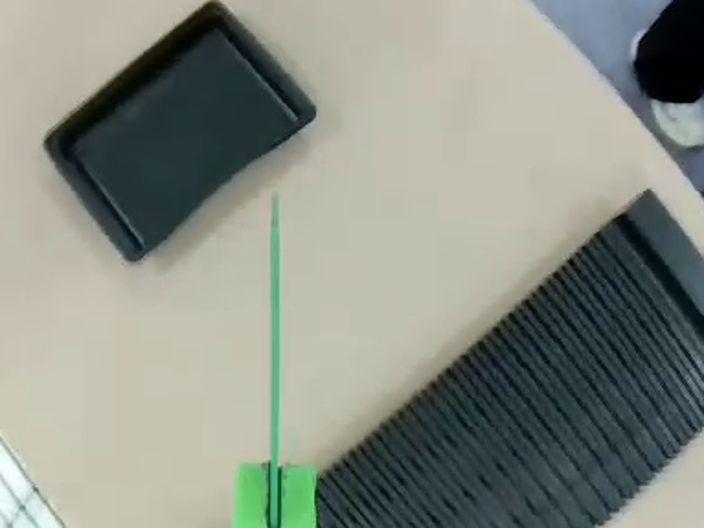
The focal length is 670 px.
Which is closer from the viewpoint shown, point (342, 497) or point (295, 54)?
point (342, 497)

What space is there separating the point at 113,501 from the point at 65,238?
23.0 centimetres

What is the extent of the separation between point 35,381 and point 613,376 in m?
0.476

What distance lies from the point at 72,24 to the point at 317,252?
1.032 ft

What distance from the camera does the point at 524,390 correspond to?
0.480 m

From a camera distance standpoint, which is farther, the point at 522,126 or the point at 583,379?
the point at 522,126

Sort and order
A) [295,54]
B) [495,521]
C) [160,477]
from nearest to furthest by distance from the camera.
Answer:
[495,521]
[160,477]
[295,54]

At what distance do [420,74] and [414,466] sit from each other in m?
0.312

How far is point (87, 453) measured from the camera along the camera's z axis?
50.4 centimetres

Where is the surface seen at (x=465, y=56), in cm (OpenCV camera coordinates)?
(9.8, -17.4, 53.1)

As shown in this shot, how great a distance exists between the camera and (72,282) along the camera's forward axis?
52.0 cm

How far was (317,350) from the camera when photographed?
1.669 feet

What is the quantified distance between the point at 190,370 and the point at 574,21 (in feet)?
4.342

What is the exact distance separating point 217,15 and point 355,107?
0.138 m

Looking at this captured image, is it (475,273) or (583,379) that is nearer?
(583,379)

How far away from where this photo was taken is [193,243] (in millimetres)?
520

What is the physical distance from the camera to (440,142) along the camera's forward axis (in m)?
0.523

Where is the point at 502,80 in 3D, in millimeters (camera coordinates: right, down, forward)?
(128, -153, 527)

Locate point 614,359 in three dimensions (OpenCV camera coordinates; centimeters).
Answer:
(20.5, 7.0, 48.0)

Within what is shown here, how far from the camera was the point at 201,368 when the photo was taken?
51.0cm

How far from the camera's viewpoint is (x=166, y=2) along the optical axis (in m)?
0.544

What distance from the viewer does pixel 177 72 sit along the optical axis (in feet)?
1.756

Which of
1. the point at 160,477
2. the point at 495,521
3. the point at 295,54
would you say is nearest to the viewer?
the point at 495,521
